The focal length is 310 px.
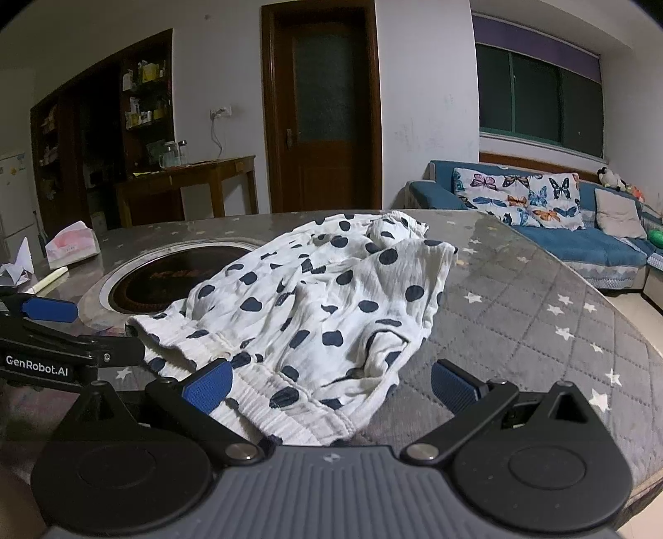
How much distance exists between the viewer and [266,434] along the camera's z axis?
0.159 meters

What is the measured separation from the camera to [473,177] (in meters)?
1.925

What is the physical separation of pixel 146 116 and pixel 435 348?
3.059 meters

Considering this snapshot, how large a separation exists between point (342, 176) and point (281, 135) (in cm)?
60.2

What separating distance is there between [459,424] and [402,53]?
8.130ft

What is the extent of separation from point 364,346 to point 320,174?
2.402 m

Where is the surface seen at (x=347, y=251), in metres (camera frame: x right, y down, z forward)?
(0.021, -0.044, 0.379)

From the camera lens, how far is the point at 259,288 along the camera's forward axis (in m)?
0.303

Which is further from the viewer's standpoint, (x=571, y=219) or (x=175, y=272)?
(x=571, y=219)

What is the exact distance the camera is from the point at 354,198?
8.155ft

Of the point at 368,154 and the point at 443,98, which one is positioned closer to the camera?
the point at 443,98

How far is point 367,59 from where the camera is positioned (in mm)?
1810

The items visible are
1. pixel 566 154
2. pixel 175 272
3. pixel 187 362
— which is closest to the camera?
pixel 187 362

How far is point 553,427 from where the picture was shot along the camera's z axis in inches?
2.09

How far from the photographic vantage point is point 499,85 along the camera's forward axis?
2256mm

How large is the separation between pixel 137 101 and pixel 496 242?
316.6 cm

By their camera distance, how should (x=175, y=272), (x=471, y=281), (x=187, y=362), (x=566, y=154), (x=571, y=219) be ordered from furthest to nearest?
(x=566, y=154), (x=571, y=219), (x=175, y=272), (x=471, y=281), (x=187, y=362)

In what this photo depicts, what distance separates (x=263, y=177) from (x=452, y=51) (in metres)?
1.809

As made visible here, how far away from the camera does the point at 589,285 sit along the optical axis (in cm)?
32.6

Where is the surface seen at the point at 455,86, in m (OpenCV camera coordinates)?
(0.945, -1.511, 1.813)

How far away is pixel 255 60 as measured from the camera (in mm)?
1836

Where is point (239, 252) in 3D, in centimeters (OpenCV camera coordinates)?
(-15.0, -5.7, 49.2)

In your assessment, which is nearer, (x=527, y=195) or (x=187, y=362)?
(x=187, y=362)
